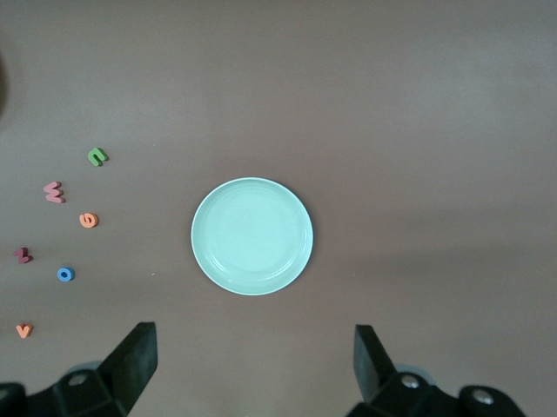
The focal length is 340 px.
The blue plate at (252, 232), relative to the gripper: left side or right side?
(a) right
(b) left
b
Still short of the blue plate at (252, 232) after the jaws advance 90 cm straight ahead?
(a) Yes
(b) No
b
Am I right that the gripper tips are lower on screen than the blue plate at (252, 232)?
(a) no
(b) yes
b
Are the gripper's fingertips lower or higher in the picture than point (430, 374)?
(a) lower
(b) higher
b
